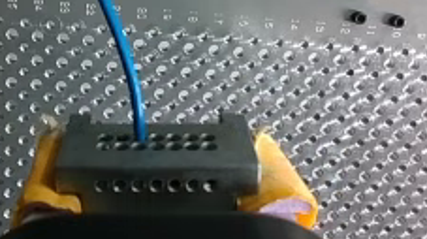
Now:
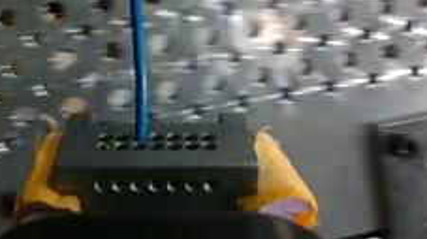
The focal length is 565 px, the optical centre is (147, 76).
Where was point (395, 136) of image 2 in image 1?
out of view
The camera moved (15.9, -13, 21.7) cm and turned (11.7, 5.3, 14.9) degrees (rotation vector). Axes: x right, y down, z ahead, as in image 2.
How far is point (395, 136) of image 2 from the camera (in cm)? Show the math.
Same point in image 1: out of view, so can't triangulate
Depth by eye ~ 24.9 cm
